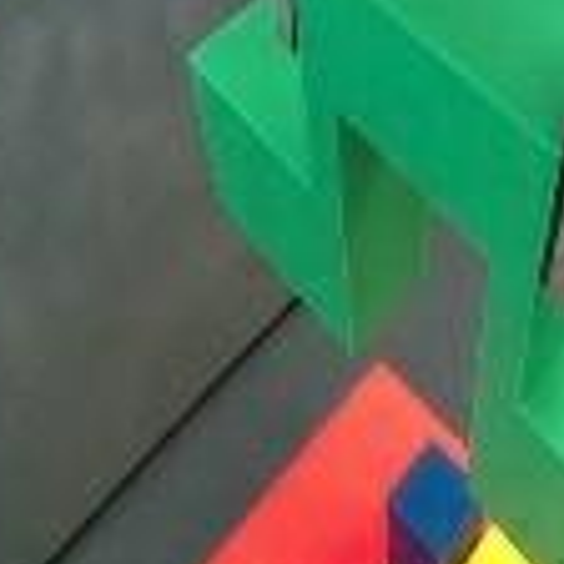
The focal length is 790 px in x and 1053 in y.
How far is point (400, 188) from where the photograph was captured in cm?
21.4

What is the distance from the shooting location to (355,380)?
486 millimetres

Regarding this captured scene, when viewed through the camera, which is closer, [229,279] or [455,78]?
[455,78]

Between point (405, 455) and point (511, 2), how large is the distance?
278 mm

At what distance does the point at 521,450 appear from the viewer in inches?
7.10

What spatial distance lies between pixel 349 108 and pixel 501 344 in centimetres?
5.0

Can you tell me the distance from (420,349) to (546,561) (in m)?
0.294

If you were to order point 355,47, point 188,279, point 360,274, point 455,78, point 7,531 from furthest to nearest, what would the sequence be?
point 188,279, point 7,531, point 360,274, point 355,47, point 455,78

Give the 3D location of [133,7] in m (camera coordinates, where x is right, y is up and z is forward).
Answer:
(-0.084, 0.119, 0.469)

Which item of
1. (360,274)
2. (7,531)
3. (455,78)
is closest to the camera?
(455,78)

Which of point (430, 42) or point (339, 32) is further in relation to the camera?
point (339, 32)

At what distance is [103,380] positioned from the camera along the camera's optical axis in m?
0.462

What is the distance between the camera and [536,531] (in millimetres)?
193

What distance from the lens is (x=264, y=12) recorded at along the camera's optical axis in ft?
0.799

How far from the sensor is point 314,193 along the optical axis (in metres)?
0.208

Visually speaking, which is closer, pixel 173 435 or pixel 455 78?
pixel 455 78

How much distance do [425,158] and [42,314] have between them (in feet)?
1.103

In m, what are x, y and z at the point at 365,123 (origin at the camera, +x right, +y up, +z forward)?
(0.018, 0.026, 0.169)

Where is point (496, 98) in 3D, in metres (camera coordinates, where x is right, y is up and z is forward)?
(0.036, 0.023, 0.128)

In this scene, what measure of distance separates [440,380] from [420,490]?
0.159 metres

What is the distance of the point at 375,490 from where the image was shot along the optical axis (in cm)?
38.9

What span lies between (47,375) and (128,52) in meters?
0.143

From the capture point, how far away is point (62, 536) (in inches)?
17.84
